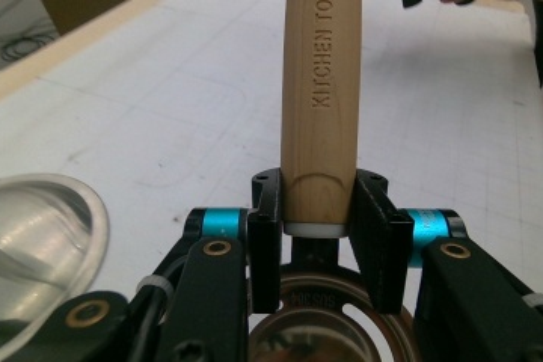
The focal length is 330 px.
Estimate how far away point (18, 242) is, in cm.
21.6
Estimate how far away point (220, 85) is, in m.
0.347
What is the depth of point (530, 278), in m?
0.214
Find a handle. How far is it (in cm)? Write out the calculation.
Pixel: (322, 67)
Edges: (282, 117), (356, 119)
Size in the image = sqrt((356 - 282)^2 + (119 - 117)^2) = 74 px
Actual size ≈ 2.0 cm
Distance = focal length * actual size / size in the image = 330 * 2.0 / 74 = 8.9 cm
